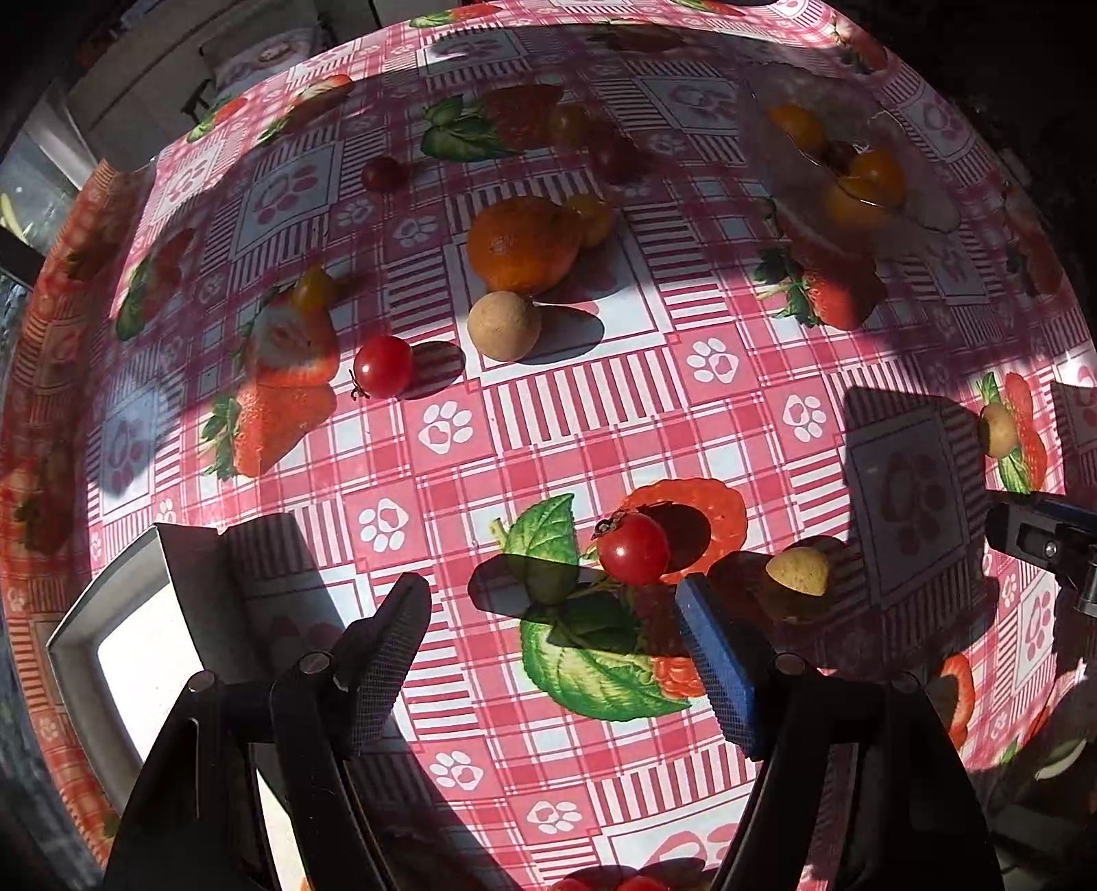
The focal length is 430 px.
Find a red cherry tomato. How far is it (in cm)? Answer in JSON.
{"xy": [633, 547], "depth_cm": 11.4}
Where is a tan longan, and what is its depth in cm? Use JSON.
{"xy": [797, 571], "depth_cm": 10.8}
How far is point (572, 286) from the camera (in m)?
0.15
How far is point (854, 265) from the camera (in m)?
0.15
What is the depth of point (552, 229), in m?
0.12
